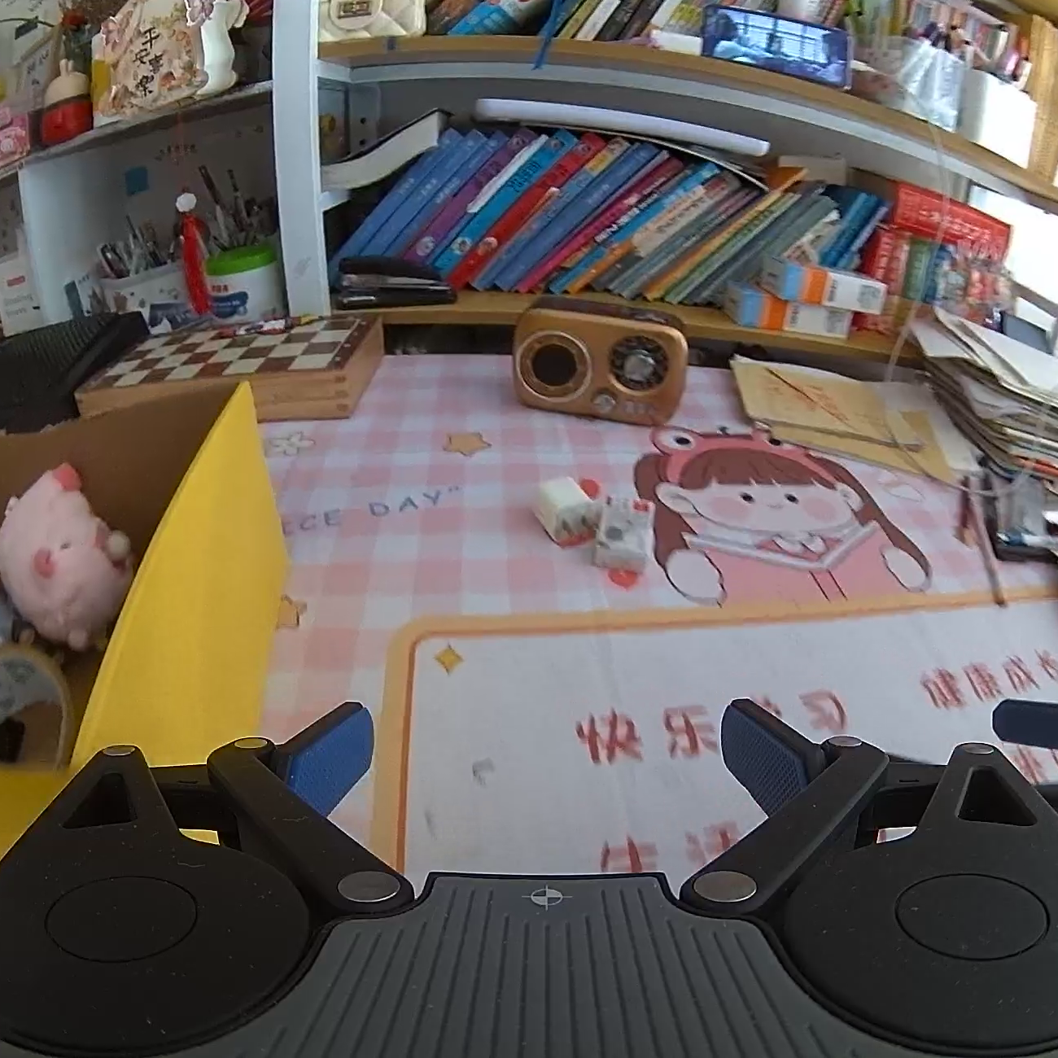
I'm curious how long the small wooden radio located at [586, 358] is.
=> about 13.7cm
Kindly provide the distance between the wooden chessboard located at [314, 369] and the cardboard box located at [807, 284].
=> about 50.7cm
